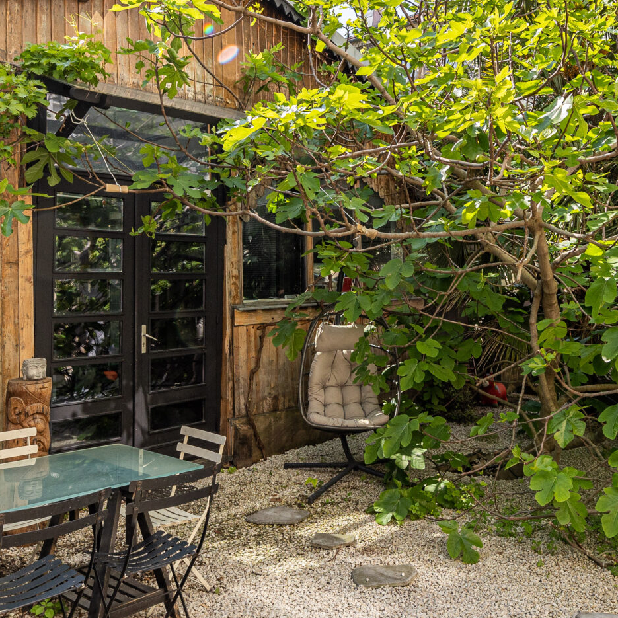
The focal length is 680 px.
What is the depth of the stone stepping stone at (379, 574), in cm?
358.4
